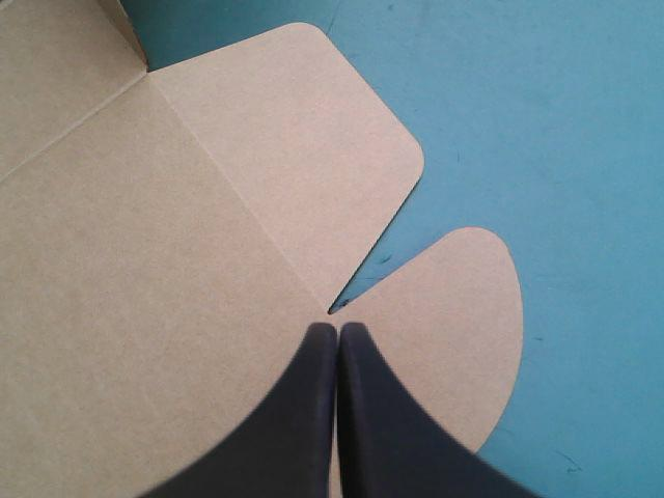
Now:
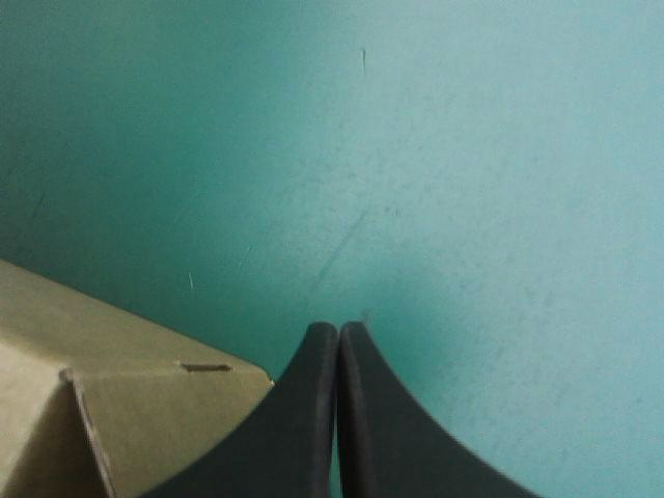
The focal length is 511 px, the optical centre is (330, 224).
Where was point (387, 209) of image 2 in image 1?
out of view
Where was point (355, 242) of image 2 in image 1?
out of view
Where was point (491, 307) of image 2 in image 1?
out of view
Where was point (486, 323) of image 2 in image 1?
out of view
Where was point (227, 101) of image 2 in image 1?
out of view
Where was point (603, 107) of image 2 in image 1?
out of view
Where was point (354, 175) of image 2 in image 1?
out of view
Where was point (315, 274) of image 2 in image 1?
out of view
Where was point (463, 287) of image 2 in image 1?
out of view
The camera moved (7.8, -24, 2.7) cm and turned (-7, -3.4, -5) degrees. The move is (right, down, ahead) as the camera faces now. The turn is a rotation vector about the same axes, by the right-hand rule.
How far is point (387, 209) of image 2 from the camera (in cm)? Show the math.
Same point in image 1: out of view, so can't triangulate
Depth by eye: about 26.9 cm
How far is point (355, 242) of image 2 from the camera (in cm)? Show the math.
Same point in image 1: out of view, so can't triangulate
Depth by eye: about 26.9 cm
